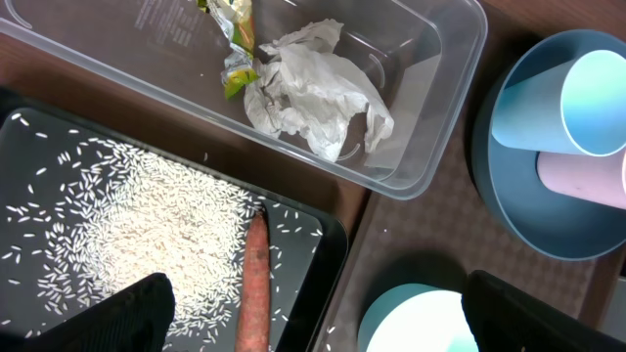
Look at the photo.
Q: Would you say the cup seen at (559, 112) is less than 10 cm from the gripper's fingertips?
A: nope
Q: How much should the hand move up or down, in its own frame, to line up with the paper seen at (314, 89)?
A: 3.1 cm up
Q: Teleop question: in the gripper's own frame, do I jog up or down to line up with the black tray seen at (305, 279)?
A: down
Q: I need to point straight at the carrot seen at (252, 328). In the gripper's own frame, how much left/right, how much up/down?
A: 4.8 cm left, 14.0 cm down
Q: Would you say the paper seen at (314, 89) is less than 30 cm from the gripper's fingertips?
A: yep
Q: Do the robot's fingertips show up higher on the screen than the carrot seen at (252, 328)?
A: yep
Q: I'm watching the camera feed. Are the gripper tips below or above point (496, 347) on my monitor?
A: above
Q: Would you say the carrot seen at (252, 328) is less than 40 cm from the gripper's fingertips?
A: yep
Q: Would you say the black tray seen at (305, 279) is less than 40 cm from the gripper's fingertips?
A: yep
